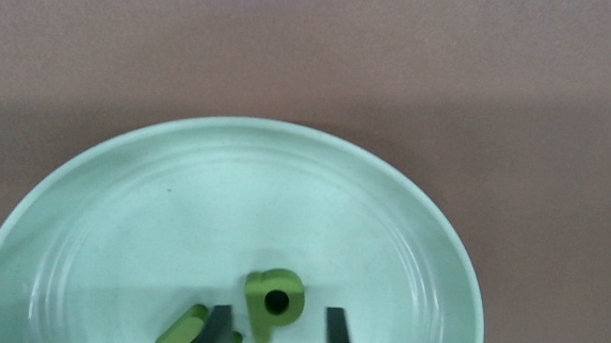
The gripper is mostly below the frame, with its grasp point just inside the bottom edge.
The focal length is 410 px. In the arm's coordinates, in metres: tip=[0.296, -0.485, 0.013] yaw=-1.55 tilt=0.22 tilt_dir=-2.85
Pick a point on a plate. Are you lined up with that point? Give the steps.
Plate: at (87, 234)
Going straight down, the gripper lands at: (278, 327)
Offset right in the image ~ -0.073 m
Offset up in the image ~ 0.043 m
Image right, in the arm's axes = (cos(yaw), sin(yaw)) = (cos(-1.55), sin(-1.55)) = (0.021, -1.000)
Image up, in the arm's axes = (-sin(yaw), cos(yaw)) = (1.000, 0.021)
Move = offset right * image right + offset up * image up = -0.073 * (0.021, -1.000) + 0.043 * (1.000, 0.021) = (0.041, 0.074) m
New position = tip + move = (0.296, -0.485) + (0.041, 0.074) = (0.337, -0.411) m
Distance to move = sqrt(0.041**2 + 0.074**2) = 0.085 m
Lined up (within 0.02 m)? 0.085 >= 0.02, so no
